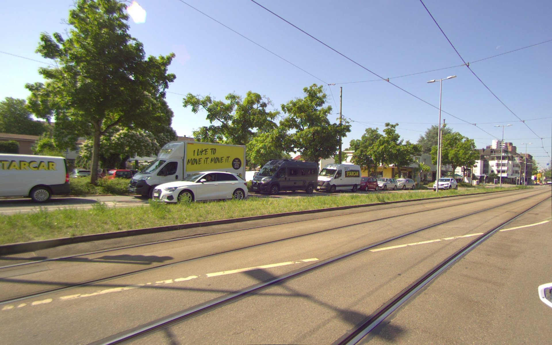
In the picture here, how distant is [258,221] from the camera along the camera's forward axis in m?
8.28

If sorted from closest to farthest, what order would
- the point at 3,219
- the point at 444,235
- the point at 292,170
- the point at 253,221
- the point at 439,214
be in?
the point at 3,219, the point at 444,235, the point at 253,221, the point at 439,214, the point at 292,170

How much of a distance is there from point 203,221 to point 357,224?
435 cm

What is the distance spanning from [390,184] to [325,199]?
968 inches

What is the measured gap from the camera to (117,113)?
17022mm

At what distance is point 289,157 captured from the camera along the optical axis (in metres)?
23.1

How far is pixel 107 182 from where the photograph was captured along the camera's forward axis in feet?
52.2

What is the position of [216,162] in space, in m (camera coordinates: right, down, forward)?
(-3.69, -0.70, 16.97)

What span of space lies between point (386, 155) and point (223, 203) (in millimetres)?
35675

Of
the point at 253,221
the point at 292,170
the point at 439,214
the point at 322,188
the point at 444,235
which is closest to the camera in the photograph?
the point at 444,235

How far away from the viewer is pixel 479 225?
875cm

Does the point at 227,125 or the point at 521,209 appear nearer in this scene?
the point at 521,209

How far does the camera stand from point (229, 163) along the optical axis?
1761 centimetres

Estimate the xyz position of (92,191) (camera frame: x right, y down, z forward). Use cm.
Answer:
(-978, 83, 1494)

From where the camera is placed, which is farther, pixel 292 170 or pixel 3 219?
pixel 292 170

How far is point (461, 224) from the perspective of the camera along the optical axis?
29.0 feet

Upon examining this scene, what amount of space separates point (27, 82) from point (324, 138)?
21.0m

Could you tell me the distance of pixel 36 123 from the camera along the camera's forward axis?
237 feet

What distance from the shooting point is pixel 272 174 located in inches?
801

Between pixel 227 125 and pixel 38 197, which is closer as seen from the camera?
pixel 38 197

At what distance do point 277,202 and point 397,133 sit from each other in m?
39.2

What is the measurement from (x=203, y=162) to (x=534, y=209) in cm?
1709

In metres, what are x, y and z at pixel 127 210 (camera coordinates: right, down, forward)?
(-4.16, 0.95, 7.82)
